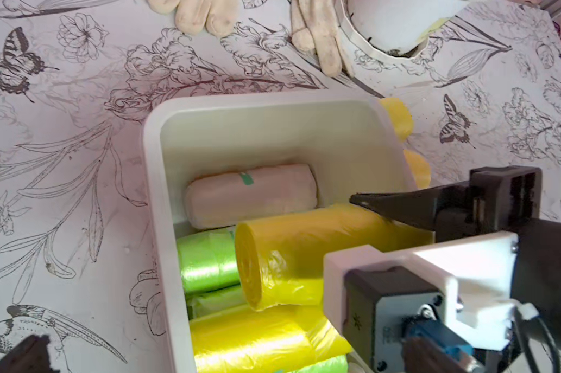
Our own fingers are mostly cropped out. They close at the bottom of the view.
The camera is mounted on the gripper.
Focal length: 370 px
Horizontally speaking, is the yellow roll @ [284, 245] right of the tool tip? Yep.
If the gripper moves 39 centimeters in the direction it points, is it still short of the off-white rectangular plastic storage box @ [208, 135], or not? Nope.
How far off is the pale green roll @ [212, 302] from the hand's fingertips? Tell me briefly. Roughly 23.2 centimeters.
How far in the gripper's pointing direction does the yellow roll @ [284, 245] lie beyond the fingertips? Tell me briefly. Roughly 11.7 centimeters ahead of the tips.
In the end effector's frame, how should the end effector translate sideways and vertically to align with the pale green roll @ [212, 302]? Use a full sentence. The gripper should go 1.5 centimeters to the left and 16.3 centimeters down.
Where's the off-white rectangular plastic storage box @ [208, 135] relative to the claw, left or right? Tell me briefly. The answer is left.
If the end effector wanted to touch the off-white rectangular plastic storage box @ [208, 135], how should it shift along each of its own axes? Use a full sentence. Move the gripper 1.7 centimeters to the left, 3.6 centimeters down and 21.4 centimeters forward.
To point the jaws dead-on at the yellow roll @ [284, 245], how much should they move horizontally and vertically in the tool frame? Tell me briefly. Move 3.4 centimeters to the right and 6.4 centimeters down.
